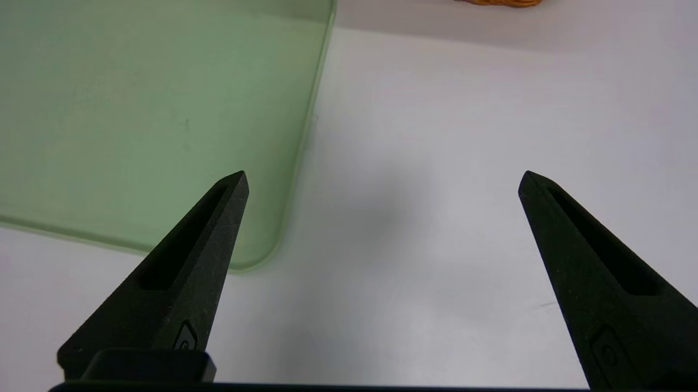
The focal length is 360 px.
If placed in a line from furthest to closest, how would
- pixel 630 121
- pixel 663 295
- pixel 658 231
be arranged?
pixel 630 121, pixel 658 231, pixel 663 295

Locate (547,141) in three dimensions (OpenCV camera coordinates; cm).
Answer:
(15.6, -4.5, 28.0)

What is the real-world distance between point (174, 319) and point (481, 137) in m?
0.267

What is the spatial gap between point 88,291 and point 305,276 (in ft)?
0.569

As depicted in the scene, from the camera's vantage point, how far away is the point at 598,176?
271mm

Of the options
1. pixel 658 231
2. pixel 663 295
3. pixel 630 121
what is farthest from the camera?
pixel 630 121

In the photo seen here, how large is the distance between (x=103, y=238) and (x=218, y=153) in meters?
0.114

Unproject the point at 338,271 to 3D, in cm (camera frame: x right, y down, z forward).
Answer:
(-1.0, 5.5, 26.8)

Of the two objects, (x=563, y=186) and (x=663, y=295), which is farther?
(x=563, y=186)

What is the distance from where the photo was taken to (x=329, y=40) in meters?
0.312

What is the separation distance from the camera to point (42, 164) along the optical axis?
301mm

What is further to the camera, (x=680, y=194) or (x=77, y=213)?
(x=77, y=213)

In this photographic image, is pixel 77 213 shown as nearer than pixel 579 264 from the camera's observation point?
No

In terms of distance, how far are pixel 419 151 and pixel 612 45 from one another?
0.625 feet

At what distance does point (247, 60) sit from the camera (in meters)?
0.310

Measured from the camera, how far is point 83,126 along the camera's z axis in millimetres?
307

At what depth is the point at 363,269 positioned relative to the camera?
0.267 metres

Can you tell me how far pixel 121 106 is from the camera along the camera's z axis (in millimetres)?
308

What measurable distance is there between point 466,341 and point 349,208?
0.129 meters

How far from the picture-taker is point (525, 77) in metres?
0.294

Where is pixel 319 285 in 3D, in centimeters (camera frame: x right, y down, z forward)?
(-2.5, 6.5, 26.7)

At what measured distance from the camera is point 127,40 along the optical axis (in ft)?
1.060

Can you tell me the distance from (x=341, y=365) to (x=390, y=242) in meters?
0.096
